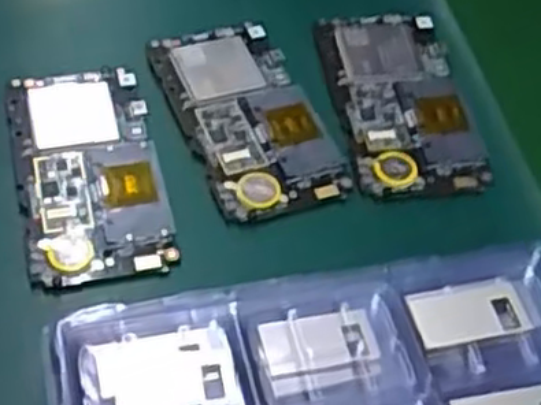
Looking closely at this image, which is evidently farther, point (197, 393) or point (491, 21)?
point (491, 21)

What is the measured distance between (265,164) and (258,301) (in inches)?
4.28

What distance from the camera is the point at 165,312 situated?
354mm

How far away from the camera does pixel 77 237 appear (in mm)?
416

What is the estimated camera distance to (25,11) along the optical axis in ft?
1.690

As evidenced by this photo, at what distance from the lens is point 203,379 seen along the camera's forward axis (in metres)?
0.347

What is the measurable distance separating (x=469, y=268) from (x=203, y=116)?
15.8 cm

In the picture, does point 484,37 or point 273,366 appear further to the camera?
point 484,37

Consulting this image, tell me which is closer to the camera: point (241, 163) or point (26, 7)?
point (241, 163)

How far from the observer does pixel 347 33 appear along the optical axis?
1.710ft

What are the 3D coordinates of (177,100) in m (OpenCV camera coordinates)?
(-0.047, -0.052, 0.477)

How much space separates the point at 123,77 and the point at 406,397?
0.750 feet

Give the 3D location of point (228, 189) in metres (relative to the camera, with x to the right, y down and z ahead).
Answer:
(-0.020, -0.006, 0.445)

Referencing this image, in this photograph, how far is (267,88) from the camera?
0.491 metres

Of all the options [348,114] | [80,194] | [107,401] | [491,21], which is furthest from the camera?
[491,21]

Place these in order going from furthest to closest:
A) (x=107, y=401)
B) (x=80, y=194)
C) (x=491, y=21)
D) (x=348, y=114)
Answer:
(x=491, y=21)
(x=348, y=114)
(x=80, y=194)
(x=107, y=401)

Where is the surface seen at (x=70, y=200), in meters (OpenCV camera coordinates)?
(-0.092, -0.001, 0.431)

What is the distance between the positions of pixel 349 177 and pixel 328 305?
0.342ft

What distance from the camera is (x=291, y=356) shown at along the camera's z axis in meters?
0.357

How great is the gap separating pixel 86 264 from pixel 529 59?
36.5 cm

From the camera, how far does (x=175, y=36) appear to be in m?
0.517

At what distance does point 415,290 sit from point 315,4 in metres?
0.221

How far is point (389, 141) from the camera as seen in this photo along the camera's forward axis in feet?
1.562
